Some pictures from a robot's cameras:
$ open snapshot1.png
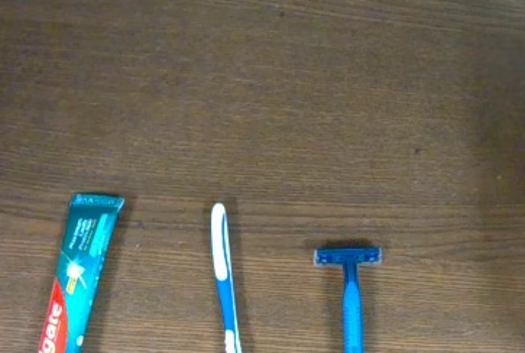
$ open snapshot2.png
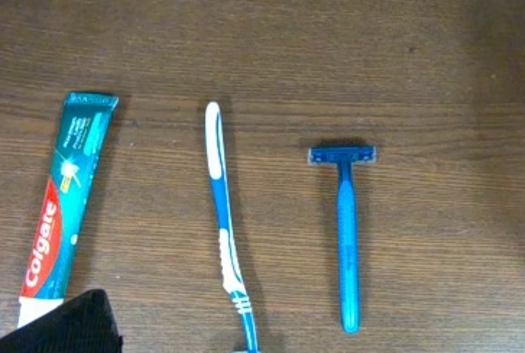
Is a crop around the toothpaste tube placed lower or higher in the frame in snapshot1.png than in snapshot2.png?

lower

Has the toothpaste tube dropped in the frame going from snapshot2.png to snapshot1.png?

yes

